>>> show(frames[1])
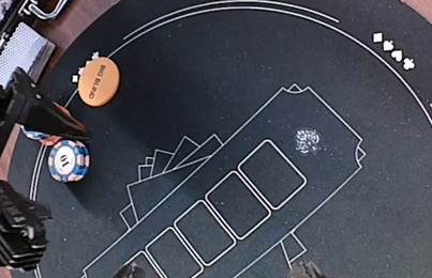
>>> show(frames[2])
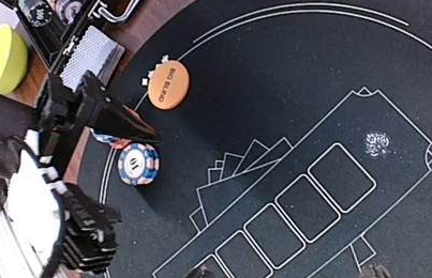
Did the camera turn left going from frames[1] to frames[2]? yes
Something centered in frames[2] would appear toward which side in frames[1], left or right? left
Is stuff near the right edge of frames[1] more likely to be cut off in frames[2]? yes
